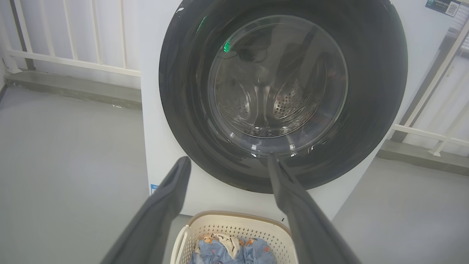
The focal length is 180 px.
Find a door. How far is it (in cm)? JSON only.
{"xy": [373, 84], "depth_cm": 33.9}
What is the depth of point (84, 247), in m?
0.485
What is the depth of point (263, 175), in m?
0.459
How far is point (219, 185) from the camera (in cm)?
52.8
